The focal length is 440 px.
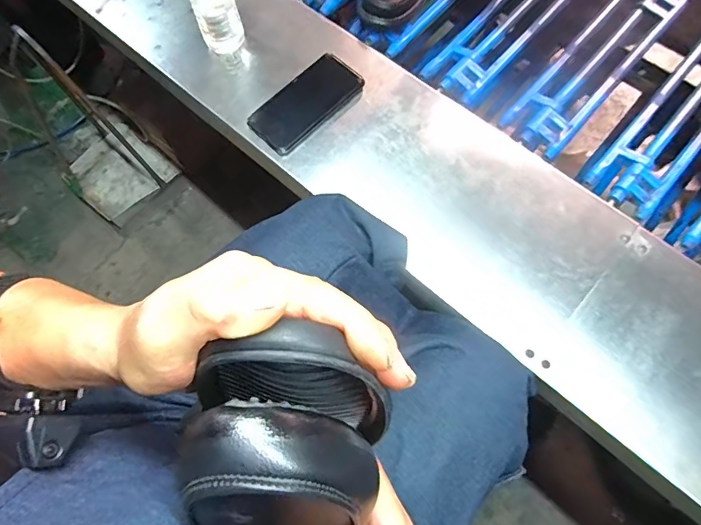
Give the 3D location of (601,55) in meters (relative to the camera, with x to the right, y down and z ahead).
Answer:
(0.393, -0.326, 0.716)

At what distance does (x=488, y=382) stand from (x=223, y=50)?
600 millimetres

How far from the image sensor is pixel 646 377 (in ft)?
1.680

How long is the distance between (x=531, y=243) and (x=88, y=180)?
1.581 m

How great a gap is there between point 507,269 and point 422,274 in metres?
0.103

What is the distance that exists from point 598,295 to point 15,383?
57.7cm

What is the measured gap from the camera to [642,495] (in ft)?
3.840

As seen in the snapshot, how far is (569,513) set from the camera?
1270 millimetres

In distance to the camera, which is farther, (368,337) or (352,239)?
(352,239)

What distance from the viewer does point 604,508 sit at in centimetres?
122.7

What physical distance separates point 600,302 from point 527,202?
0.149m

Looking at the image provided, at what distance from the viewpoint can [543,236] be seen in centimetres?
56.6

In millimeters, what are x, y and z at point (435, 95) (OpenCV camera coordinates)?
(121, -240, 638)

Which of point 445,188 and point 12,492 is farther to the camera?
point 445,188

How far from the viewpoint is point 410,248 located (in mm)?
559

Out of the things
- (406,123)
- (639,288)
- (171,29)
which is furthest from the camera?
(171,29)

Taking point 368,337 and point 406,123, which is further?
point 406,123

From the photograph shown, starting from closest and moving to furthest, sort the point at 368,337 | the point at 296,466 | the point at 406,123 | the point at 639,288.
the point at 296,466
the point at 368,337
the point at 639,288
the point at 406,123

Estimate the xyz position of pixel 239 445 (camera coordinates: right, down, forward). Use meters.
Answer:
(-0.039, 0.064, 0.150)

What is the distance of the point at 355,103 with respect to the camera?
630 mm

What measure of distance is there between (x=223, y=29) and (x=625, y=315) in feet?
2.166

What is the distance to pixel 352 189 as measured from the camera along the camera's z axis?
587 mm

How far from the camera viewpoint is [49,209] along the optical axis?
1.524 metres
